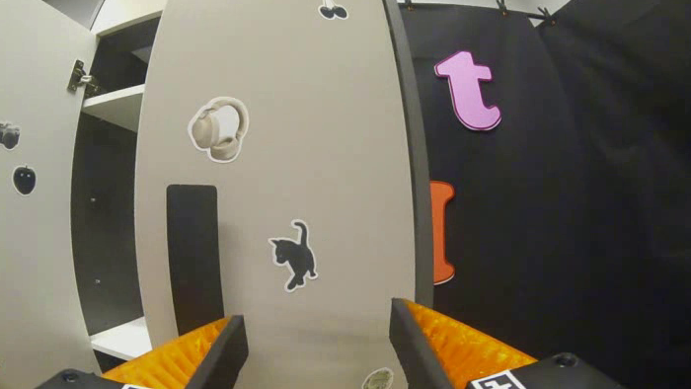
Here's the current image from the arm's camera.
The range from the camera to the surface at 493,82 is 82.4 centimetres.
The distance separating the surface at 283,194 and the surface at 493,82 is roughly 85.6 centimetres.
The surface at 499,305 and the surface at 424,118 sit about 63.4 centimetres from each other.
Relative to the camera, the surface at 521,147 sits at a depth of 80.3 centimetres.
